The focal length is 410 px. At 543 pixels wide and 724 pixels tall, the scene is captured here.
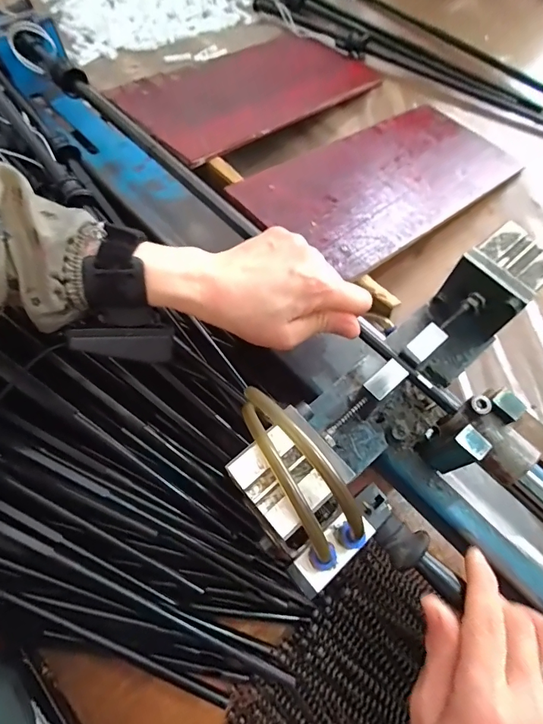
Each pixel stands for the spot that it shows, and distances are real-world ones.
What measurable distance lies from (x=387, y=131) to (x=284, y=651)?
573 millimetres

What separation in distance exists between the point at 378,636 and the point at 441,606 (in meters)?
0.087

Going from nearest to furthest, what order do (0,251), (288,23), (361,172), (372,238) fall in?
(0,251), (372,238), (361,172), (288,23)

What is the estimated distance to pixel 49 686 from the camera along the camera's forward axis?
1.048ft

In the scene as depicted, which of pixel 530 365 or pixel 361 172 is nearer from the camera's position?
pixel 530 365

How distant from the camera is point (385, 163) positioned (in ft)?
1.595

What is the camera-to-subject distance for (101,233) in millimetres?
244

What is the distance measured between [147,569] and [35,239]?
0.265 m

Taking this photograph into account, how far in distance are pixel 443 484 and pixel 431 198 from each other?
318 millimetres

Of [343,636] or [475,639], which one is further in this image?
[343,636]

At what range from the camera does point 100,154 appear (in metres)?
0.442

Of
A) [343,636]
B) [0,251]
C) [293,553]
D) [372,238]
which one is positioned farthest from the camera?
[372,238]

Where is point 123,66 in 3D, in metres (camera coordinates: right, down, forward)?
(-0.227, -0.453, 0.626)

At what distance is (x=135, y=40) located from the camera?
63.2 cm

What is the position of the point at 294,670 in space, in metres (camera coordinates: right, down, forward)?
(0.017, 0.223, 0.295)

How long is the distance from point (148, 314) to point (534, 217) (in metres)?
0.477

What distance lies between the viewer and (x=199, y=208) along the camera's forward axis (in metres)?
0.416

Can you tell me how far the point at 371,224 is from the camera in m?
0.424

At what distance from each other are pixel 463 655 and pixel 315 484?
0.121m

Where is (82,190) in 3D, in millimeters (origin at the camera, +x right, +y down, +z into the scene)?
(-169, -153, 365)

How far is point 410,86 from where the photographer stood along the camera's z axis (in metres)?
0.610

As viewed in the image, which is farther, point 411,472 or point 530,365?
point 530,365

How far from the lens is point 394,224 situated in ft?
1.392
